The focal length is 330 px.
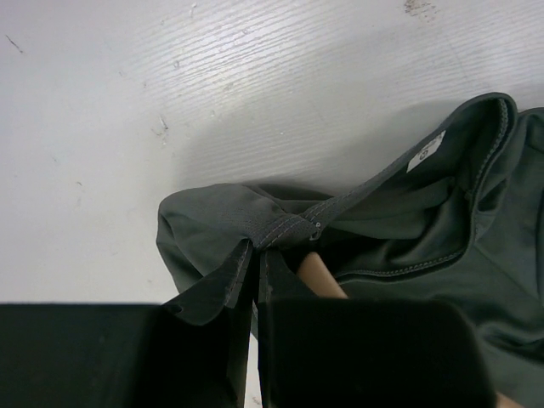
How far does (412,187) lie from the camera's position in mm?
219

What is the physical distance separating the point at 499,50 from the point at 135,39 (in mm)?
249

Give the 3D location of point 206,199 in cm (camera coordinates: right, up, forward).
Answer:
(-4.0, 0.7, 21.9)

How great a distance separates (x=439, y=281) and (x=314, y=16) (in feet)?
0.67

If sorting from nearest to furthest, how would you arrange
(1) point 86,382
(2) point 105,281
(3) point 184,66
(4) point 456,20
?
1. (1) point 86,382
2. (4) point 456,20
3. (3) point 184,66
4. (2) point 105,281

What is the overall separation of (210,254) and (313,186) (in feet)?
0.31

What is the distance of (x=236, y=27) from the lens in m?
0.23

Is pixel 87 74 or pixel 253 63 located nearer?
pixel 253 63

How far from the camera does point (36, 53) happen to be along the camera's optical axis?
0.839ft

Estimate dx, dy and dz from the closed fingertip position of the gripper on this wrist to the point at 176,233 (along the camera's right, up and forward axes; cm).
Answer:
(-6.0, 0.0, 8.7)

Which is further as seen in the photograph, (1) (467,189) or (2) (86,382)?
(1) (467,189)

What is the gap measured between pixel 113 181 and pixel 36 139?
74 millimetres

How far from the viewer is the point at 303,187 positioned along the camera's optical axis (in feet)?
0.84

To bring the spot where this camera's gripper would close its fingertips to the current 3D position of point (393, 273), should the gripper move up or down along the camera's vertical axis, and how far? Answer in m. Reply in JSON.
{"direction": "down", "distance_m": 0.027}

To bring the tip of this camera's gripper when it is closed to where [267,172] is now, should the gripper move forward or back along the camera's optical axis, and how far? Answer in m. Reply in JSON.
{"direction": "forward", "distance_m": 0.108}

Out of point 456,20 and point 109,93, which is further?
point 109,93

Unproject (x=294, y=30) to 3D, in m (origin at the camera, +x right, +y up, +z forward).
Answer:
(0.018, 0.122, 0.224)

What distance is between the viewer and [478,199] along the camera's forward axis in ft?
0.68

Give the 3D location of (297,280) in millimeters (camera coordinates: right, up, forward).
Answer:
(8, -20, 95)

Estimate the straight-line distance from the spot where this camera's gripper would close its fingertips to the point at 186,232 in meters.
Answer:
0.10

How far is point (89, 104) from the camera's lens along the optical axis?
26.2 cm

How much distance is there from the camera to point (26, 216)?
0.995 ft

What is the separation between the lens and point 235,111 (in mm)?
247

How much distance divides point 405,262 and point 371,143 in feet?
0.28

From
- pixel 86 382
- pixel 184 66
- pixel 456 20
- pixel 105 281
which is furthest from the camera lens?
pixel 105 281

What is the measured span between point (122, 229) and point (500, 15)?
31.8cm

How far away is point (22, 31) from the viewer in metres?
0.25
